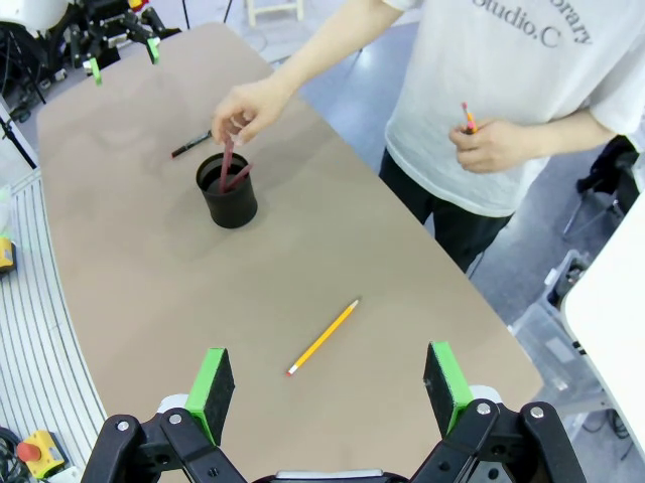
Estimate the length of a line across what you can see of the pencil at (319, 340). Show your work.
Physical span ≈ 15.5 cm
Opposite edges: (287, 376), (359, 299)
Span in pixels = √((359 − 287)² + (376 − 299)²) = 105 px
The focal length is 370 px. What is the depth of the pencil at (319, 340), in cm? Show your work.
Distance from the camera = focal length × physical span ÷ span in pixels = 370 × 15.5 ÷ 105 = 54.6 cm
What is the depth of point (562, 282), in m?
1.382
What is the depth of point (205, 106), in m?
0.731
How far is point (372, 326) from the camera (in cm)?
53.1
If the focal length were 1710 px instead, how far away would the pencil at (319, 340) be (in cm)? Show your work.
Distance from the camera = focal length × physical span ÷ span in pixels = 1710 × 15.5 ÷ 105 = 252.4 cm
